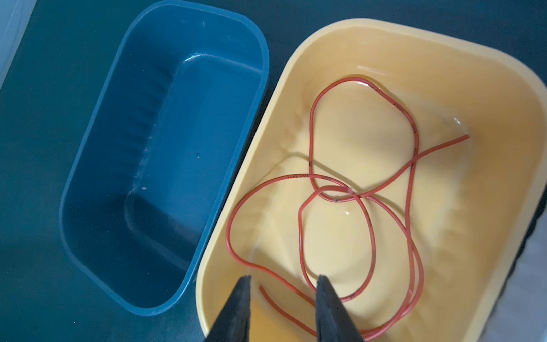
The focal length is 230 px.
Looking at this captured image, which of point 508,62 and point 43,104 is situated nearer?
point 508,62

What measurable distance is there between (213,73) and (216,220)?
6.48 inches

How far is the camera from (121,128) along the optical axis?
249 mm

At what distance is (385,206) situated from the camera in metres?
0.19

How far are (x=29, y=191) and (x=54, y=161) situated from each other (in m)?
0.06

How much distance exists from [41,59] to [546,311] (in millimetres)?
630

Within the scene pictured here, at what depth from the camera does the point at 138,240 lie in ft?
0.88

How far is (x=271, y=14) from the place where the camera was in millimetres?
247

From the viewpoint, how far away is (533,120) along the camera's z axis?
12.0cm

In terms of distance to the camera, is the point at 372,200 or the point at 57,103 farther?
the point at 57,103

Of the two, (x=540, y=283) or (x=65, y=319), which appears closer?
(x=540, y=283)

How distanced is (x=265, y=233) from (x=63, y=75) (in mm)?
394

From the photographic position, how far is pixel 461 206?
16.7 cm

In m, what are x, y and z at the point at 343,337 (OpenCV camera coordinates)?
(0.020, 0.043, 0.064)

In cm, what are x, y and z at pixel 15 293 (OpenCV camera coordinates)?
(-36.5, 16.0, 34.6)

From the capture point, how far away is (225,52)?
0.800 ft

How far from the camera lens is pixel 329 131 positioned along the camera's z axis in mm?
211
